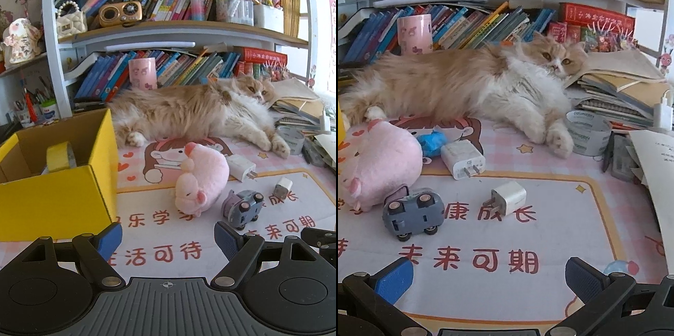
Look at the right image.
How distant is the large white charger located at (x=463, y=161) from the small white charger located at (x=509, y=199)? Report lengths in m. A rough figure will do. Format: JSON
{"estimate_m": 0.08}

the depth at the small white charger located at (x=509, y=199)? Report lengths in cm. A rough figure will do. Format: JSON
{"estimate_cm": 26}

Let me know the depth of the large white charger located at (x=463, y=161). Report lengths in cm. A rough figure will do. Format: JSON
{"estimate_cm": 30}

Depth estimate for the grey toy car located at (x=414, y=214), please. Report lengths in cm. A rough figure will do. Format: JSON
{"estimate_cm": 23}

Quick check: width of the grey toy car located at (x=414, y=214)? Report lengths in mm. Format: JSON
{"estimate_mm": 62}

